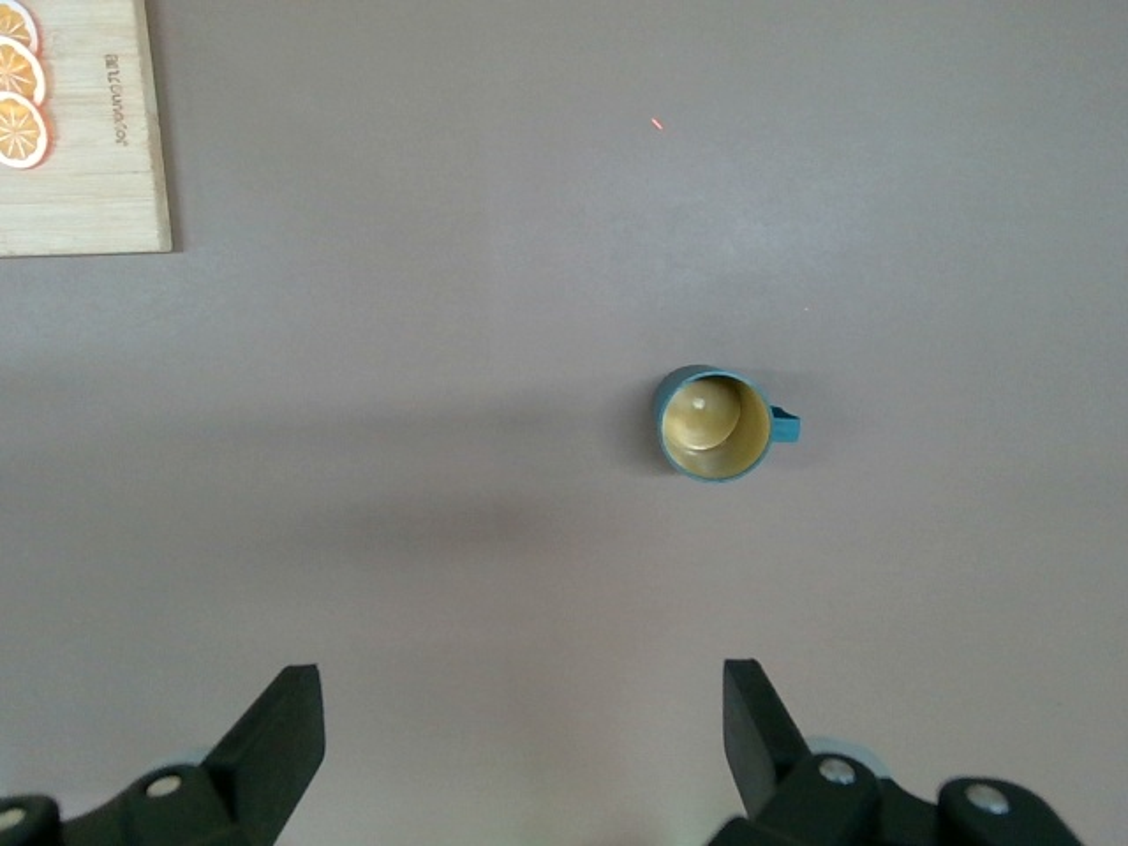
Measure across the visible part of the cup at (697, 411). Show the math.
Actual size ~ 9.9 cm
Opposite edges: (662, 383), (759, 462)
Size in pixels = sqrt((759 - 662)**2 + (462 - 383)**2) = 125 px
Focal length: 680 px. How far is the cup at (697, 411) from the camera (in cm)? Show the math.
Distance from the camera = focal length * actual size / size in pixels = 680 * 9.9 / 125 = 53.9 cm
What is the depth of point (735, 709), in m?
0.14
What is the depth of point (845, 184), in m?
0.54
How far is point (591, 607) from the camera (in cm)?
61.8
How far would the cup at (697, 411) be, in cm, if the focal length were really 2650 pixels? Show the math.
Distance from the camera = focal length * actual size / size in pixels = 2650 * 9.9 / 125 = 209.9 cm
